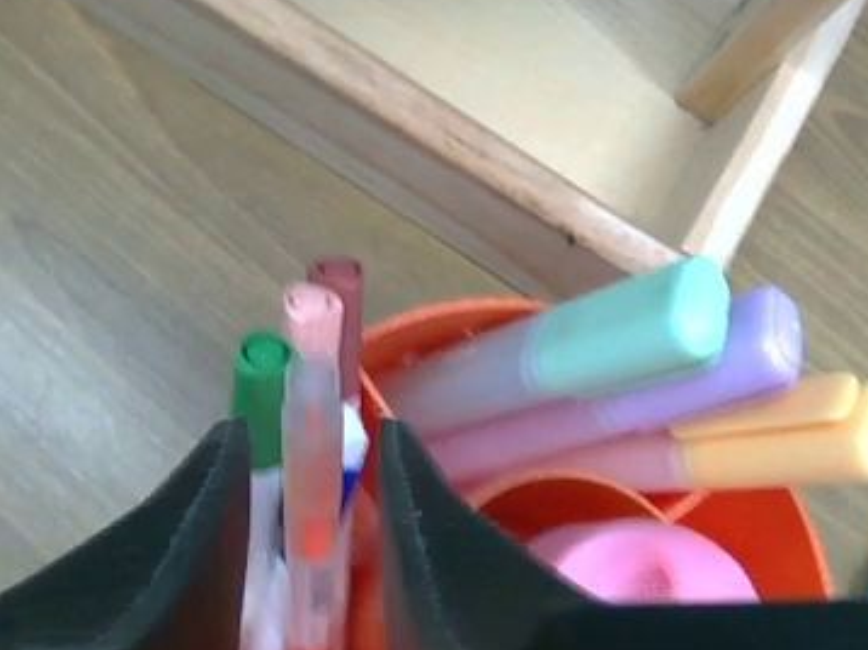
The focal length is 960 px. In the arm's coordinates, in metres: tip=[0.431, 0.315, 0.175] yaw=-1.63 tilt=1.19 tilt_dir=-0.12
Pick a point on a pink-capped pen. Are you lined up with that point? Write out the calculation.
Pink-capped pen: at (311, 459)
Spot straight below the gripper: (285, 484)
Gap right in the image ≈ 0.005 m
Gap up in the image ≈ 0.004 m
Image right, in the arm's axes = (cos(yaw), sin(yaw)) = (cos(-1.63), sin(-1.63)) = (-0.059, -0.998)
Image up, in the arm's axes = (-sin(yaw), cos(yaw)) = (0.998, -0.059)
Move = gap right × image right + gap up × image up = 0.005 × (-0.059, -0.998) + 0.004 × (0.998, -0.059) = (0.004, -0.005) m
New position = tip + move = (0.431, 0.315) + (0.004, -0.005) = (0.435, 0.310) m
Length of the move = √(0.004² + (-0.005)²) = 0.006 m
Lined up (within 0.02 m)? 0.006 < 0.02, so yes
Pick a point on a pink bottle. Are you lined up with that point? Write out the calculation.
Pink bottle: at (646, 561)
Spot straight below the gripper: (285, 484)
Gap right in the image ≈ 0.054 m
Gap up in the image ≈ -0.018 m
Image right, in the arm's axes = (cos(yaw), sin(yaw)) = (cos(-1.63), sin(-1.63)) = (-0.059, -0.998)
Image up, in the arm's axes = (-sin(yaw), cos(yaw)) = (0.998, -0.059)
Move = gap right × image right + gap up × image up = 0.054 × (-0.059, -0.998) + (-0.018) × (0.998, -0.059) = (-0.021, -0.053) m
New position = tip + move = (0.431, 0.315) + (-0.021, -0.053) = (0.410, 0.262) m
Length of the move = √((-0.021)² + (-0.053)²) = 0.057 m
Lined up (within 0.02 m)? 0.057 ≥ 0.02, so no
